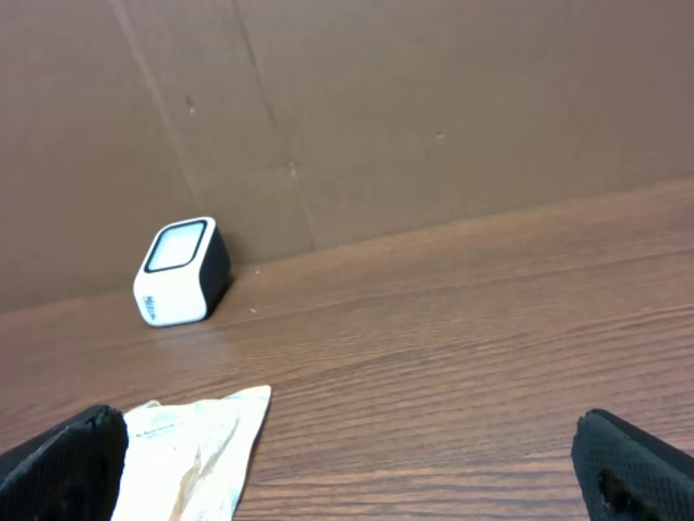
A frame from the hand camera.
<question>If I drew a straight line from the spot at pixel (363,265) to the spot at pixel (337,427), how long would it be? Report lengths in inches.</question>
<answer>~10.0 in</answer>
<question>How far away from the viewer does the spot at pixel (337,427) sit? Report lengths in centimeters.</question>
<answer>~34.8 cm</answer>
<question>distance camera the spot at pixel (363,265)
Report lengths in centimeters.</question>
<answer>~57.2 cm</answer>
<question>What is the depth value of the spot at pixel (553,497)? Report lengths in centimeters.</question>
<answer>~25.6 cm</answer>
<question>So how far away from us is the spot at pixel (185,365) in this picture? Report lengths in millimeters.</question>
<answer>~482 mm</answer>
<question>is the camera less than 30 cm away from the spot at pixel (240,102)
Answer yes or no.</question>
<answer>no</answer>
